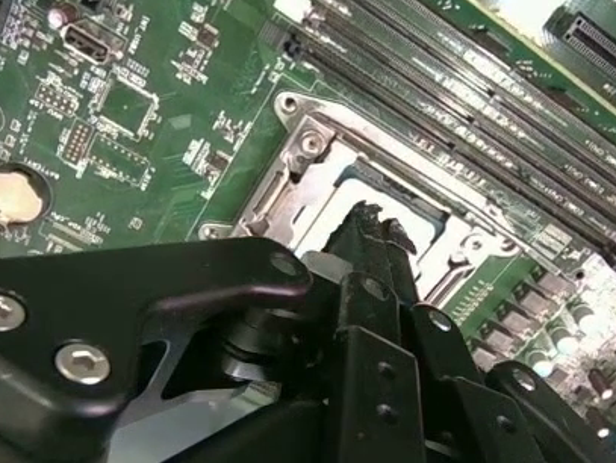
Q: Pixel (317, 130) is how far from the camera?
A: 20.0 centimeters, roughly.
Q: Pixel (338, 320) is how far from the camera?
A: 10.6 centimeters, roughly.
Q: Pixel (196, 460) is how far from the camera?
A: 6.9 centimeters, roughly.
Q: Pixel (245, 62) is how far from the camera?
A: 19.7 centimeters, roughly.
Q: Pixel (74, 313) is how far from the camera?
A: 7.6 centimeters, roughly.
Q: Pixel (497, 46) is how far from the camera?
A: 17.5 centimeters, roughly.
